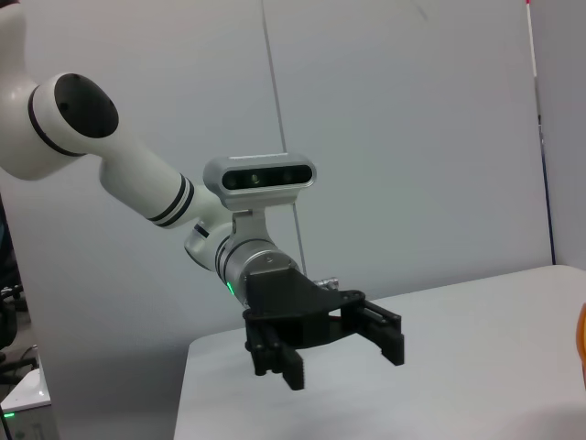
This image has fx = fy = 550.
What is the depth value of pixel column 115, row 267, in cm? about 81.7 centimeters
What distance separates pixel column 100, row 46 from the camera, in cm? about 78.2 centimeters
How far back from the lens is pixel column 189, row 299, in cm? about 83.5 centimeters
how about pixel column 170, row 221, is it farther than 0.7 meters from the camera no
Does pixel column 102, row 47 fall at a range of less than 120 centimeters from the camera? yes
